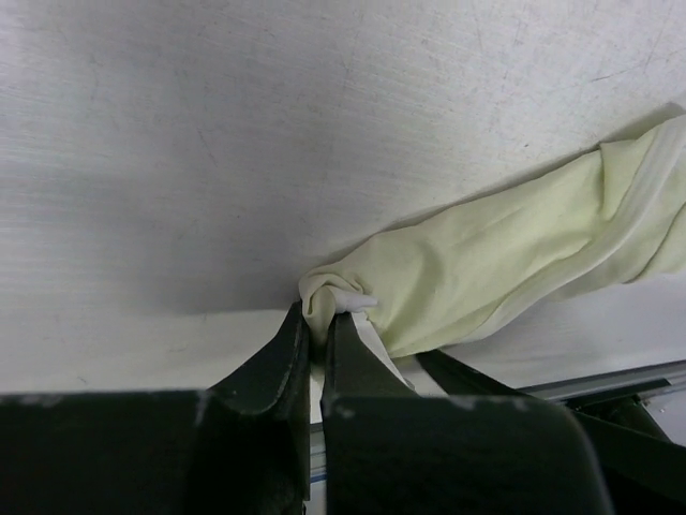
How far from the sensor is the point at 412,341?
0.547ft

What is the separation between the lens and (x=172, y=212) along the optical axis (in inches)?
4.24

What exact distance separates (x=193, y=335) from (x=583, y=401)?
423 millimetres

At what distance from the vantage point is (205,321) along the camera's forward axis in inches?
5.64

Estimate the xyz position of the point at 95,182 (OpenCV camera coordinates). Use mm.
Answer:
(-56, -18, 95)

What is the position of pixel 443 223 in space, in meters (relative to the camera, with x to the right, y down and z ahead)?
(0.034, -0.013, 0.142)

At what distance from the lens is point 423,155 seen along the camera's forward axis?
4.79 inches

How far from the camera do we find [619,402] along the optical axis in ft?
1.510

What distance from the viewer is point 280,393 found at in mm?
74

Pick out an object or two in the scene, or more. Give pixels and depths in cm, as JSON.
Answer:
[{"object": "pale yellow-green underwear", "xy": [492, 263], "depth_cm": 15.3}]

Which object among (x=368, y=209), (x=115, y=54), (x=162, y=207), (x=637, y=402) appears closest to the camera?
(x=115, y=54)

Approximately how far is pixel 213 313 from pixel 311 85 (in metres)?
0.082

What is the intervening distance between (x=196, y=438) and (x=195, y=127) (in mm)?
77

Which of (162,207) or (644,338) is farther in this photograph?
(644,338)

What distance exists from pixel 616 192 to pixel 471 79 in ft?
0.260

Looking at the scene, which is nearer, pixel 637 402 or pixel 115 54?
pixel 115 54

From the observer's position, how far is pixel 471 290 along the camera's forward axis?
0.513 feet

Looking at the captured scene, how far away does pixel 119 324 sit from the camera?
130 millimetres
